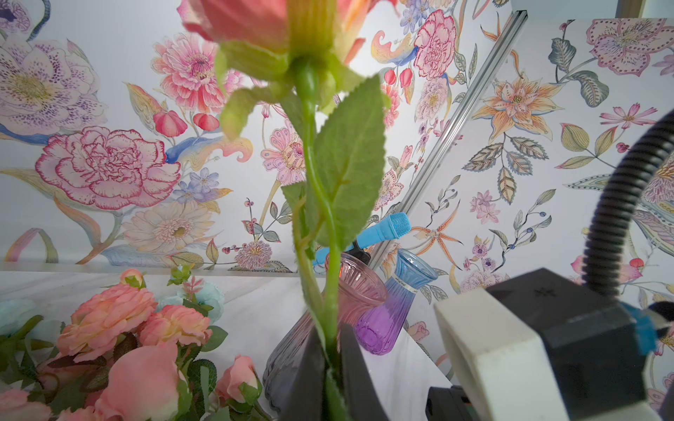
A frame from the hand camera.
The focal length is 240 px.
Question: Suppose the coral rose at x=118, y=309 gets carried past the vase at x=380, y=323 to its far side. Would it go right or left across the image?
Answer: right

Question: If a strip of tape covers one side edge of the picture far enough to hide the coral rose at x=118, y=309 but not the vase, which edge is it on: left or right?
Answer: left

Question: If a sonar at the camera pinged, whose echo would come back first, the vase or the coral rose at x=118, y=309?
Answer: the coral rose

